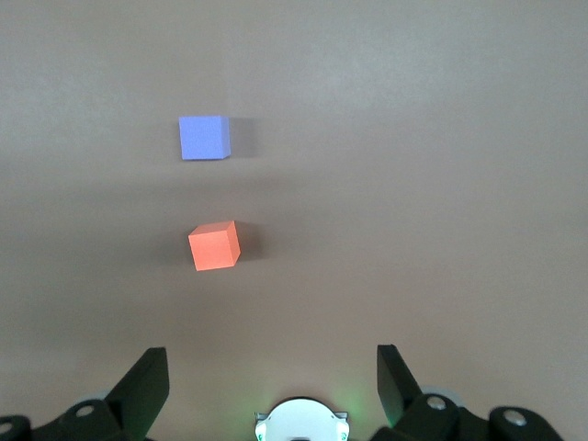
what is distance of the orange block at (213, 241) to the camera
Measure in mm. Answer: 569 mm
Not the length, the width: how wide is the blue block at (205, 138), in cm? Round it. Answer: 7 cm
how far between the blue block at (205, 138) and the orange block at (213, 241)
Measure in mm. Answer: 161 mm
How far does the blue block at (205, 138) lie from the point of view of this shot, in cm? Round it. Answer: 52 cm
